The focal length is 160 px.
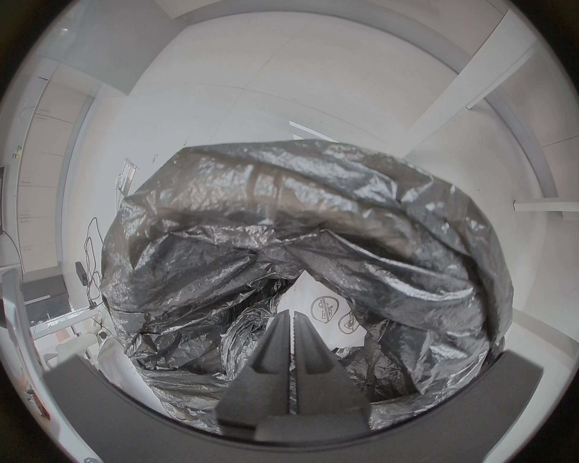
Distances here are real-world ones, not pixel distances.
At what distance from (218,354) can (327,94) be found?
474mm

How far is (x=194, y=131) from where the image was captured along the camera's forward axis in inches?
12.43

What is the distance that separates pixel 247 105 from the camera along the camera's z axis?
0.954 feet

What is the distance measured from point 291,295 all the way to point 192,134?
43.2 centimetres

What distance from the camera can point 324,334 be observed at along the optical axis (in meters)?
0.120

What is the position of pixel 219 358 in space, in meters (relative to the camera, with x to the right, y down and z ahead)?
(-0.077, 0.137, 0.132)

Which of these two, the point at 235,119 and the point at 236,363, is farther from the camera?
the point at 235,119

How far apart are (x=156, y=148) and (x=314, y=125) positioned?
0.453 meters

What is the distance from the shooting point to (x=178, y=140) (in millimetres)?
325

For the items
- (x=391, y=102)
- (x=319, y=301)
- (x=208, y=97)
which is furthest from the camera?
(x=208, y=97)

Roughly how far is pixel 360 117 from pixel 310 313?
1.155ft

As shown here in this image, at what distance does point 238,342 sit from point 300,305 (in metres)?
0.074

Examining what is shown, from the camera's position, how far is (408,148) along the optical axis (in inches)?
9.65

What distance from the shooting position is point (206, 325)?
13.2 cm

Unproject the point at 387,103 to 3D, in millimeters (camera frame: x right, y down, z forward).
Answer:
(210, -277, 243)

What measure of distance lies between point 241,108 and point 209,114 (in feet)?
0.295

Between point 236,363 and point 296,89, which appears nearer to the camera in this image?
point 236,363

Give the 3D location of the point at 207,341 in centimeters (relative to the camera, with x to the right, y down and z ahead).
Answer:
(-8.7, 11.5, 13.3)

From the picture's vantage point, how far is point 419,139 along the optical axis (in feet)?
0.783

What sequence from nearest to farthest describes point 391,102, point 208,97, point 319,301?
point 319,301 → point 391,102 → point 208,97

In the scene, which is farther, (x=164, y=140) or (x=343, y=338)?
(x=164, y=140)

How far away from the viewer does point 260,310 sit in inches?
6.03

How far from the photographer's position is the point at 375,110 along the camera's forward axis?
249mm
